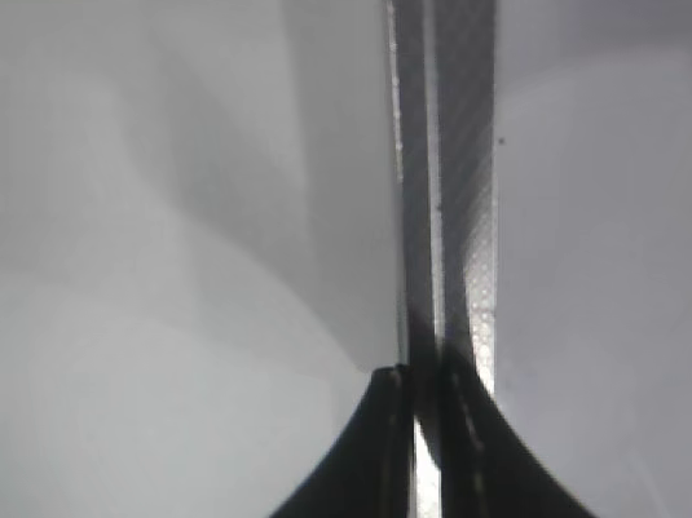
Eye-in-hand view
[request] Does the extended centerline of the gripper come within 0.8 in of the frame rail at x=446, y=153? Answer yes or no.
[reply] no
